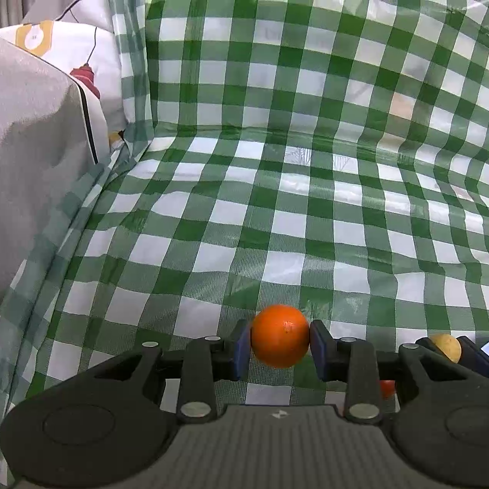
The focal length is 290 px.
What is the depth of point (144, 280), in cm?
21.2
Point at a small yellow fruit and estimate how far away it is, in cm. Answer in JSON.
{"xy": [446, 343], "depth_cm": 14.8}
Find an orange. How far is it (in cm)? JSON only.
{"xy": [280, 330], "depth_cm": 13.6}
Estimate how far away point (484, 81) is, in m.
0.25
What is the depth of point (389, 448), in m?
0.05
